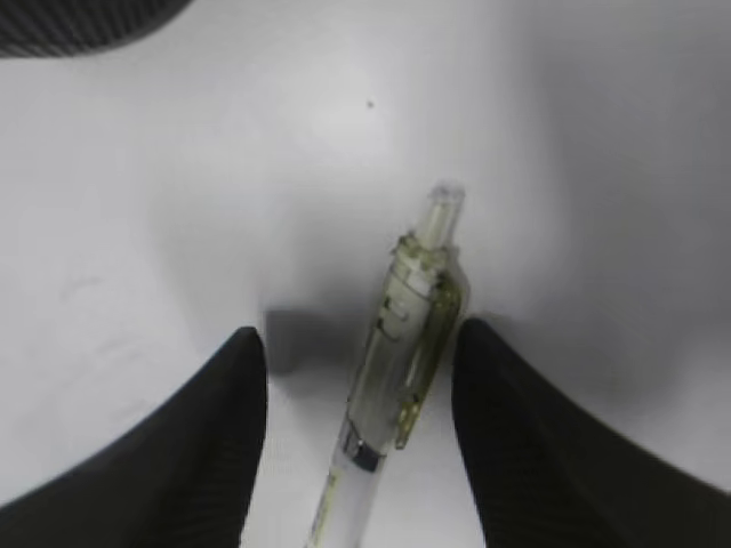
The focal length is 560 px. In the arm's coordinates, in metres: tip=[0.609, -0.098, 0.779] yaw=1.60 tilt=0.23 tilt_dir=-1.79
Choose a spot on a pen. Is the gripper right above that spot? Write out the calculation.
Pen: pixel (402, 344)
Where the gripper would land: (362, 370)
Error right in the picture: about 0.009 m
Error up in the picture: about 0.011 m
Picture right, in the arm's axes = (cos(yaw), sin(yaw)) = (cos(1.60), sin(1.60)) = (-0.029, 1.000)
Picture up, in the arm's axes = (-sin(yaw), cos(yaw)) = (-1.000, -0.029)
Move = error right * picture right + error up * picture up = 0.009 * (-0.029, 1.000) + 0.011 * (-1.000, -0.029) = (-0.011, 0.009) m
Goal = tip + move = (0.609, -0.098) + (-0.011, 0.009) = (0.598, -0.089) m
Length of the move = sqrt((-0.011)^2 + 0.009^2) = 0.014 m
Lined up (within 0.02 m)? 0.014 < 0.02, so yes
